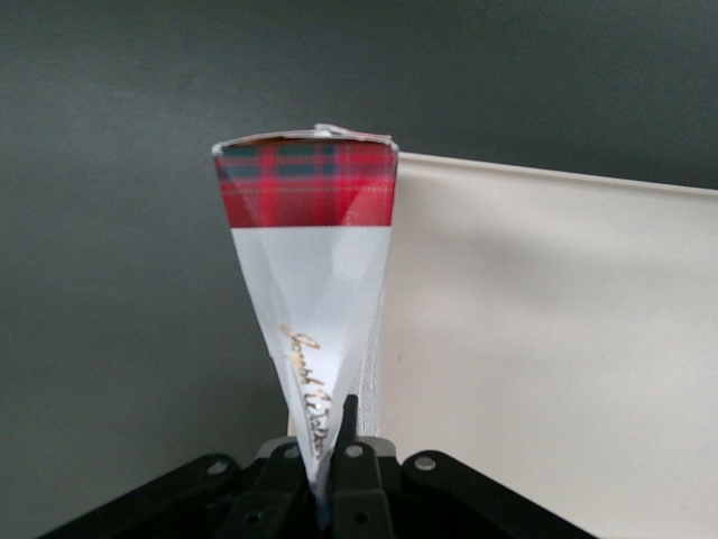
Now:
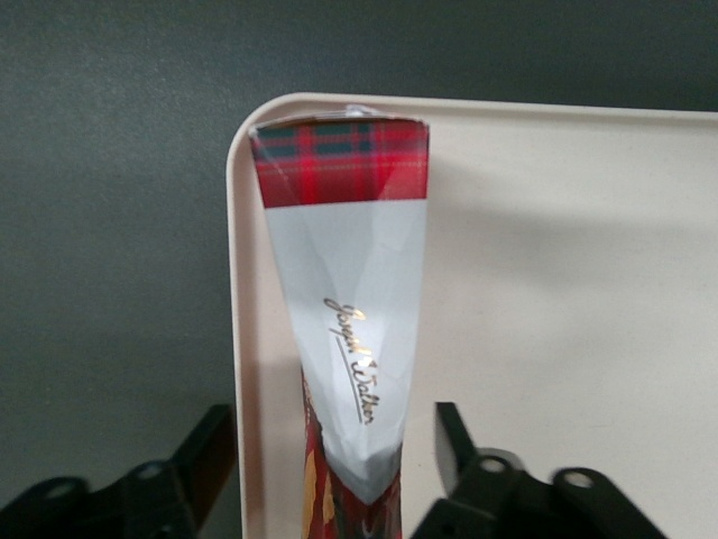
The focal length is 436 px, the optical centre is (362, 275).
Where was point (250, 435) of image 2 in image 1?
hidden
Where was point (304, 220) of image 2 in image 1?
moved
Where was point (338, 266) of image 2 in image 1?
moved
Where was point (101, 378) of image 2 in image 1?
[184, 350]
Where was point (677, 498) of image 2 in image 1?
[626, 479]
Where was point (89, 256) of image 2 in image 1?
[187, 255]
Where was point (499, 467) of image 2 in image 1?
on the gripper
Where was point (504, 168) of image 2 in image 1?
[507, 212]
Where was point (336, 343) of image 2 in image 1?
moved
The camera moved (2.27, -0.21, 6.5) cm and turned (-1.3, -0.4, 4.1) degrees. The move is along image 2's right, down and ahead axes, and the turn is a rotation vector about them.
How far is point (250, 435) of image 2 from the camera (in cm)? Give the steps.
Same point in image 1: hidden, so can't triangulate
Depth ~ 22.3 cm
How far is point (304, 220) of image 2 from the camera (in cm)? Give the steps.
Same point in image 1: it moved, so can't triangulate
Depth ~ 9.4 cm
